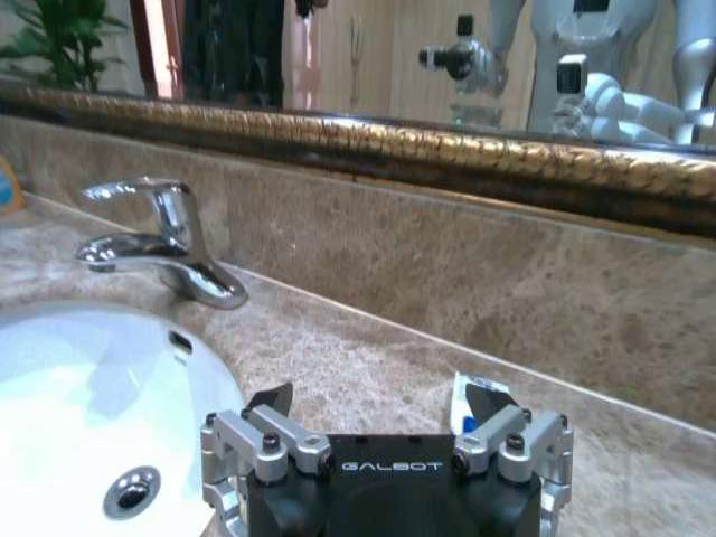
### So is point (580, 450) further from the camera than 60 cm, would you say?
no

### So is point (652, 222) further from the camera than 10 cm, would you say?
yes

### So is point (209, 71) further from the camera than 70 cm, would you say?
yes

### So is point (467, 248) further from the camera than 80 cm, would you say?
no

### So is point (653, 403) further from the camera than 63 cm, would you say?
no

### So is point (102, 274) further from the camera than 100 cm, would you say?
no

